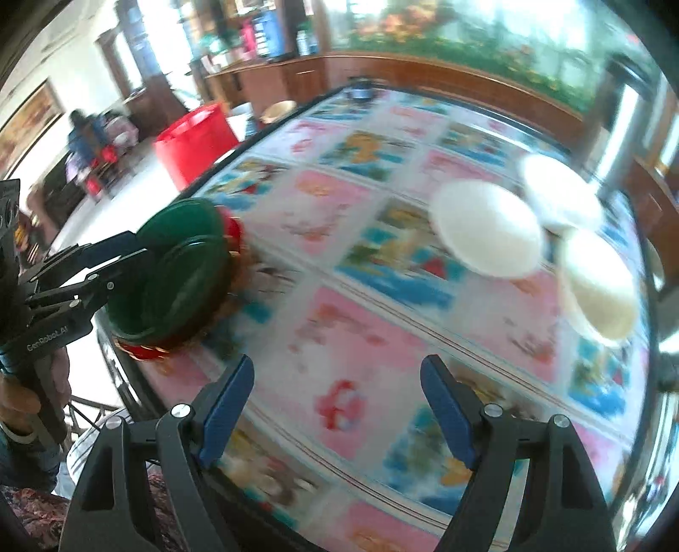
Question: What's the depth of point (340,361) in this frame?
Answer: 22.6 cm

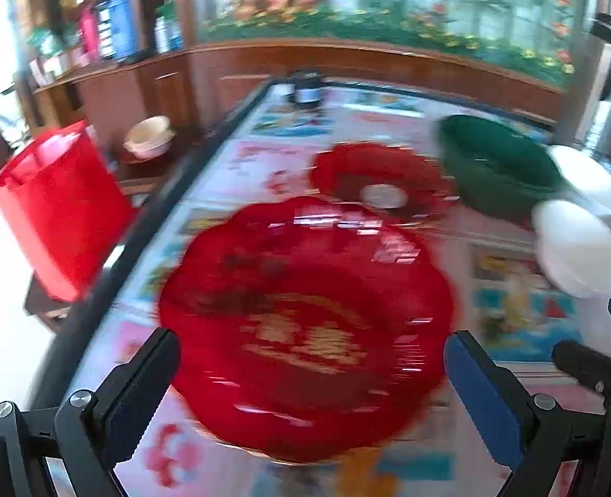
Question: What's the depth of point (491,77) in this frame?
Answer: 99.0 cm

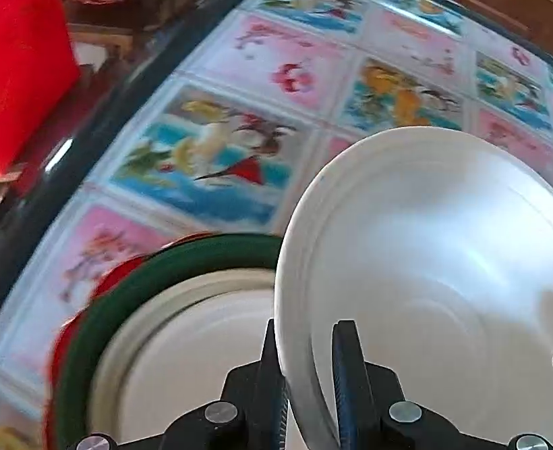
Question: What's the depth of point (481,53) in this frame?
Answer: 51.1 cm

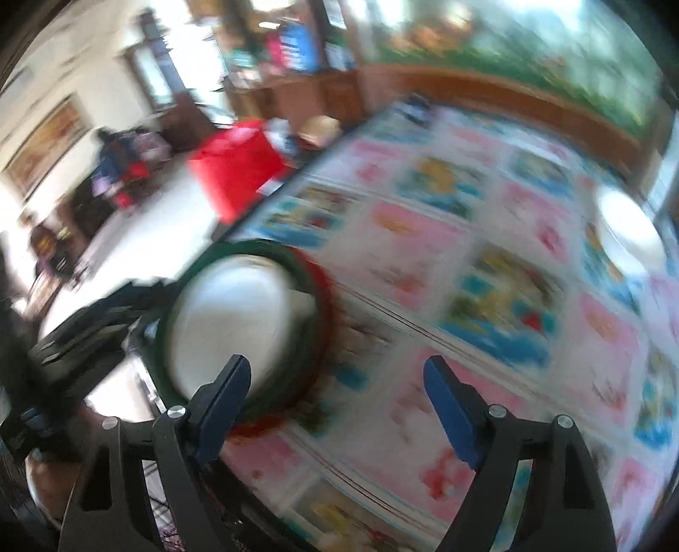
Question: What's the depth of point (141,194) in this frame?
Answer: 247.2 cm

